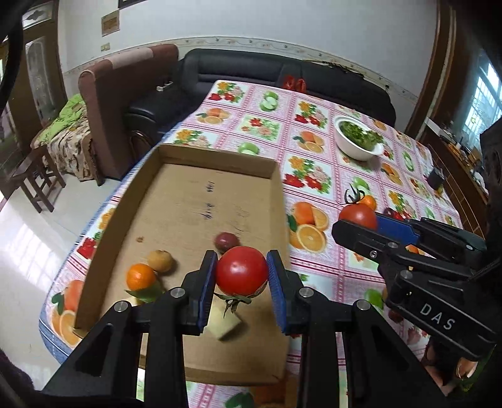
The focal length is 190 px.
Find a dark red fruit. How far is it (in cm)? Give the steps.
Location: (226, 241)
Endpoints: (214, 247), (236, 236)
Size in the image = √((236 - 214)² + (247 - 236)²) = 25 px
Actual size ≈ 2.7 cm
Distance from the camera = focal length × actual size / size in the image = 190 × 2.7 / 25 = 20.5 cm
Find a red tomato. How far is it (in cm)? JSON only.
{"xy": [242, 270], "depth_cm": 10.2}
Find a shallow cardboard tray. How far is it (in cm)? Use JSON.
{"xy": [194, 195], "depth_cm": 27.8}
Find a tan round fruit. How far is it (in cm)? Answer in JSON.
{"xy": [161, 260], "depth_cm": 18.6}
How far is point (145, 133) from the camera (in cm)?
113.2
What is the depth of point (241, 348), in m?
0.156
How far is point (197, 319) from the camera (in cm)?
6.7
